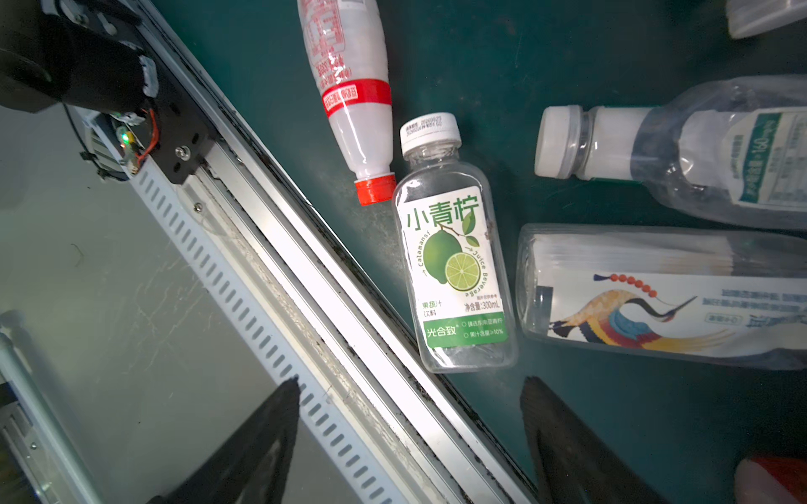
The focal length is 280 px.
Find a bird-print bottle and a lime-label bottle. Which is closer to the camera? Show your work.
Bird-print bottle: pixel (655, 297), depth ≈ 13.3 cm
Lime-label bottle: pixel (454, 271), depth ≈ 18.3 cm
Depths: 13.3 < 18.3
Closer to the camera: bird-print bottle
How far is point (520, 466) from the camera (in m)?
0.226
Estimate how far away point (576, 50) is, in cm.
18.8
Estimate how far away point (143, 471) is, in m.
0.340
